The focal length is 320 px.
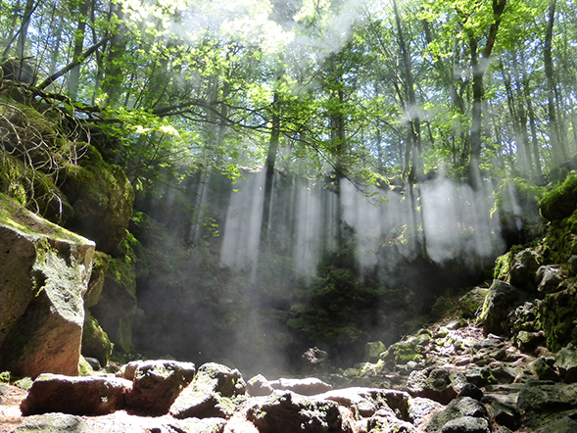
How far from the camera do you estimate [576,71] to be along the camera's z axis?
17.7 meters

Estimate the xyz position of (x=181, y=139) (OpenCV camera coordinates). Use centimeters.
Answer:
(-192, -138, 579)

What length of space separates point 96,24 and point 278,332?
9.67 metres

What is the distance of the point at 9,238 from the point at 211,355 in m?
8.45

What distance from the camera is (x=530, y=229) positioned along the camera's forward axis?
8.43 meters

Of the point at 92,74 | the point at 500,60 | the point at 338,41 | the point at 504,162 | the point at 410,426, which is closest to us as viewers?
the point at 410,426

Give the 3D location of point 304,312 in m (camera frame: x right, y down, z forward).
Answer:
(0.55, 3.47, 11.67)

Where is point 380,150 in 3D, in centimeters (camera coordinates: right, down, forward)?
(695, -500, 2480)

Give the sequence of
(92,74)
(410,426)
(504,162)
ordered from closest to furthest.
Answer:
(410,426), (92,74), (504,162)

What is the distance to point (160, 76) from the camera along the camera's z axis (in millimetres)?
7381

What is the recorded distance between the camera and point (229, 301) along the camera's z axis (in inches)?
450

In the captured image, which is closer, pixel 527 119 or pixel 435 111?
pixel 435 111

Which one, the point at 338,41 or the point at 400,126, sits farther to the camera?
the point at 400,126

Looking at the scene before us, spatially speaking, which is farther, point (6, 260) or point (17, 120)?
point (17, 120)

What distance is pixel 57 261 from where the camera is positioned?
3.44 m

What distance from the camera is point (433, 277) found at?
10.9 meters

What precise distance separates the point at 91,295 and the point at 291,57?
12493 mm

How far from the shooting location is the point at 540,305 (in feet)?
16.4

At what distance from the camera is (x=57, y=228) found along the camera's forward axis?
12.6 feet

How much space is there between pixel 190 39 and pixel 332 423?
817cm

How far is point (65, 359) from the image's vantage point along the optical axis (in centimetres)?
312

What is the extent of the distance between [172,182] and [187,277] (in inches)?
197

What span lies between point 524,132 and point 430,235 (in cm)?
1353
